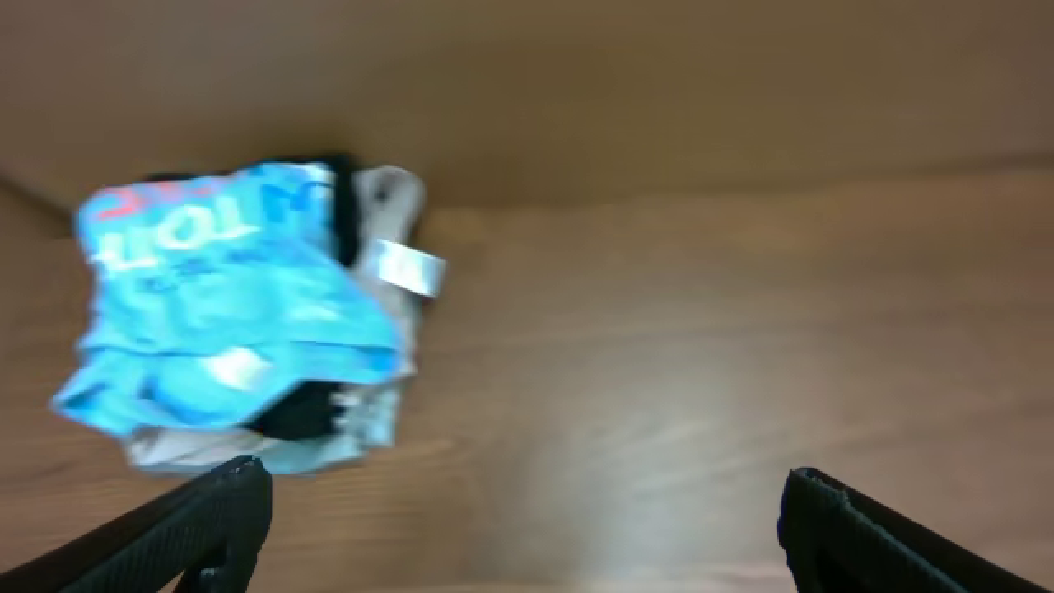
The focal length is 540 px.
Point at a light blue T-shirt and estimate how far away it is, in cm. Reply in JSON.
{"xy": [231, 305], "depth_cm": 39.6}
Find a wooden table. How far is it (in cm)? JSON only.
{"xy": [708, 363], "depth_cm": 51.5}
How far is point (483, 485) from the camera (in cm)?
47.9
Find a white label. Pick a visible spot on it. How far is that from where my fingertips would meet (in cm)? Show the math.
Where the fingertips would meet: at (523, 487), depth: about 9.5 cm
White label: at (404, 262), depth: about 48.9 cm
Ahead = object depth - fingertip depth = 48.9 - 9.5 = 39.4 cm
Right of the fingertips: about -11.2 cm
Down from the fingertips: about -6.6 cm
Distance = sqrt(ahead^2 + right^2 + down^2) = sqrt(39.4^2 + (-11.2)^2 + (-6.6)^2) = 41.5 cm
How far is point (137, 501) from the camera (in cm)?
48.7
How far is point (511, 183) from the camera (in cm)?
55.9
